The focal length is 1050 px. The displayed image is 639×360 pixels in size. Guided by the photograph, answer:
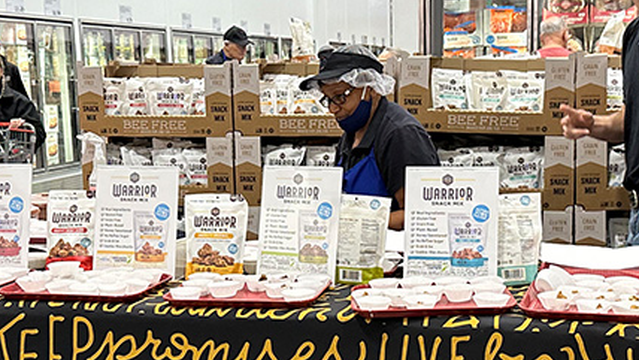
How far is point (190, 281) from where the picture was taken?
2.71 metres

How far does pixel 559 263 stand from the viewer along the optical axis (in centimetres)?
280

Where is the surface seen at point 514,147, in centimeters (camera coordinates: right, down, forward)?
(90, -15, 484)

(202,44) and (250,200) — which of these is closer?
(250,200)

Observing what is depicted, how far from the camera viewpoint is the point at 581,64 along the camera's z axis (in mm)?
4506

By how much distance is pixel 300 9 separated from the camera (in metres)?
20.1

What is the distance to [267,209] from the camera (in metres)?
2.84

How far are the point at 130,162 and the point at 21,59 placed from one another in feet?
17.7

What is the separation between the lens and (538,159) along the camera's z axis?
15.2 feet

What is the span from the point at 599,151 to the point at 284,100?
1555 millimetres

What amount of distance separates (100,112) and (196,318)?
123 inches

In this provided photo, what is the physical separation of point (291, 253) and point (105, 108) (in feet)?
9.42

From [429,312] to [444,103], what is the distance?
2594 mm

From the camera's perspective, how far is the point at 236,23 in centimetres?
1608

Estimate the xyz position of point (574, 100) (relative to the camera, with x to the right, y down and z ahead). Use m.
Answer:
(1.10, -0.34, 4.54)

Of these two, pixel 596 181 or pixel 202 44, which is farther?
pixel 202 44

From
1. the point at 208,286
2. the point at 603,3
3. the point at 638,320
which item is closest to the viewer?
the point at 638,320

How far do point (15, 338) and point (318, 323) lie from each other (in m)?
0.78

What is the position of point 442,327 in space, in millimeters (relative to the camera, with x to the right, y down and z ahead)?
(274, 328, 2313)

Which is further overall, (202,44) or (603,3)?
(202,44)

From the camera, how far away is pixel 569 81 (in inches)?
178

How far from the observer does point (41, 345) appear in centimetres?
259

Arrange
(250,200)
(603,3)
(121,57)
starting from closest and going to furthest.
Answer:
1. (250,200)
2. (603,3)
3. (121,57)
